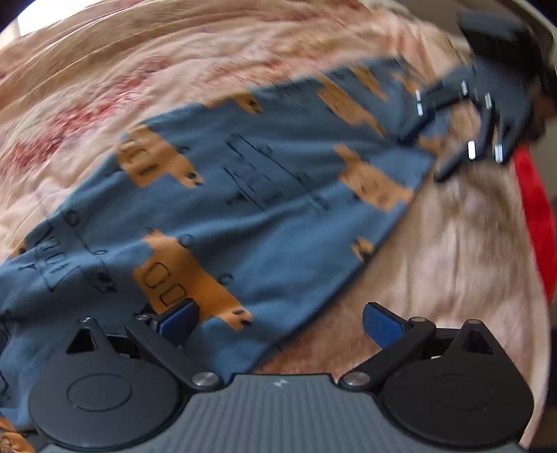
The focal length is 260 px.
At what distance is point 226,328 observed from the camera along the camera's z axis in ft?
0.437

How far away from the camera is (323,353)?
0.148 m

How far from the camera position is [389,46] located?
1.296ft

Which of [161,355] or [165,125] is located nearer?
[161,355]

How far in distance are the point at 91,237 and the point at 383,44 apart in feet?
1.929

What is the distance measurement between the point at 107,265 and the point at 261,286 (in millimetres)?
95

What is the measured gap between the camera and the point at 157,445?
36mm

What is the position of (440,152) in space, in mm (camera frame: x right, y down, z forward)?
(190, -107, 254)

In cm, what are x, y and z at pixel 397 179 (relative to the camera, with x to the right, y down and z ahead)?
(10.8, -5.9, 22.0)

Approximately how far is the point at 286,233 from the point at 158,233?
0.085 meters

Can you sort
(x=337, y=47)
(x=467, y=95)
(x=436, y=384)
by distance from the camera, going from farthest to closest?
1. (x=337, y=47)
2. (x=467, y=95)
3. (x=436, y=384)

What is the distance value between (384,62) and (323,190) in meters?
0.305

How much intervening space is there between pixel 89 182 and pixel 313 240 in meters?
0.177

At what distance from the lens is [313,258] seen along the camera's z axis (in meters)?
0.165

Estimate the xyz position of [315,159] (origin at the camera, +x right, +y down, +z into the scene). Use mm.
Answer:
(30, -72, 217)

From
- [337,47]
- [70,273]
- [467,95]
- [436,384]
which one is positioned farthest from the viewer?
[337,47]

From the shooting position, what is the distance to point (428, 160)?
0.241m

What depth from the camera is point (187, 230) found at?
0.162 meters

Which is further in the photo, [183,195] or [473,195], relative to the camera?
[473,195]

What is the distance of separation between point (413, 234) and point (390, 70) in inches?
11.62

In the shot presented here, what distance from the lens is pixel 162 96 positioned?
241 mm

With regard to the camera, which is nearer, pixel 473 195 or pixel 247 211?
pixel 247 211

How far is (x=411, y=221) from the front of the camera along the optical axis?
0.665 ft
